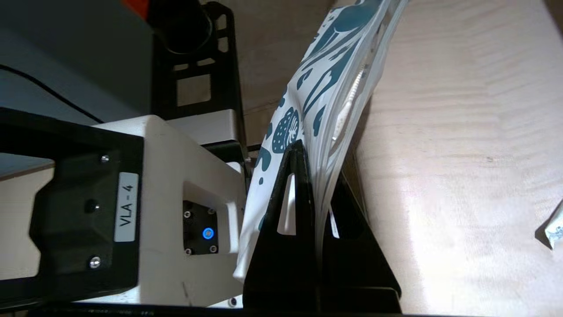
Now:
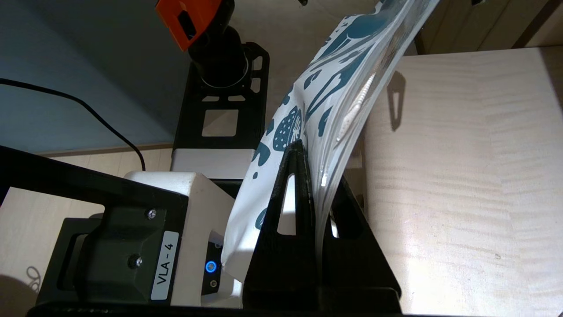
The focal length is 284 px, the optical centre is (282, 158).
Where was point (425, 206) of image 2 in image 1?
[409, 124]
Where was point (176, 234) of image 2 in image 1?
[134, 175]
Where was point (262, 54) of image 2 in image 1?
[225, 12]
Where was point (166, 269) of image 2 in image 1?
[129, 210]
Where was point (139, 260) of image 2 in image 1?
[96, 206]
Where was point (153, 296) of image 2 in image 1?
[117, 238]
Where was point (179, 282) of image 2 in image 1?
[147, 227]
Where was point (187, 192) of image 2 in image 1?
[142, 133]
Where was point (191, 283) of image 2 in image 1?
[168, 232]
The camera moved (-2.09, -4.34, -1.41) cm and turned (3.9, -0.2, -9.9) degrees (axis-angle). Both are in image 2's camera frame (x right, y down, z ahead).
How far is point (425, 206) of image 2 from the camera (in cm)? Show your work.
Same point in image 1: (409, 124)
Lens distortion: small
With the camera's turn undone = (409, 124) rotated by (-3.9, 0.2, 9.9) degrees = (412, 166)
Shift in y = 166 - 206 = -40 px
Pixels from centre = 166 - 158 = 8 px
Depth = (focal length * move down - pixels from centre * move ahead) / shift = (284 * (-4.34) - 8 * (-1.41)) / (-40) = (-1232.56 - (-11.28)) / (-40) = -1221.28 / (-40) = 30.5 cm
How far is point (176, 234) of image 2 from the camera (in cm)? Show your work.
Same point in image 1: (134, 175)
Lens distortion: small
With the camera's turn undone = (134, 175) rotated by (-3.9, 0.2, 9.9) degrees = (132, 169)
Shift in y = 169 - 234 = -65 px
Pixels from centre = 169 - 158 = 11 px
Depth = (focal length * move down - pixels from centre * move ahead) / shift = (284 * (-4.34) - 11 * (-1.41)) / (-65) = (-1232.56 - (-15.51)) / (-65) = -1217.05 / (-65) = 18.7 cm
